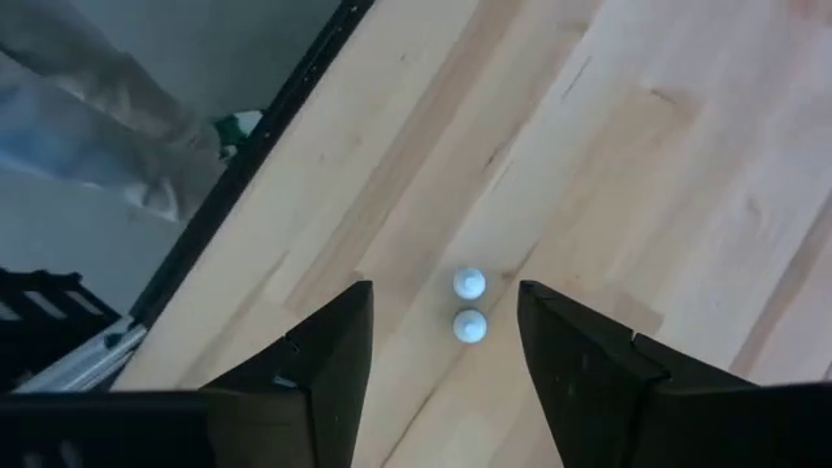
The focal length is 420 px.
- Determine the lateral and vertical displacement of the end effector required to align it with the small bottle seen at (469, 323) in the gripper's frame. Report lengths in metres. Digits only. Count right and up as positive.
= 0.020, -0.069
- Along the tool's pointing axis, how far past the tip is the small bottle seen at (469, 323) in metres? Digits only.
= 0.100
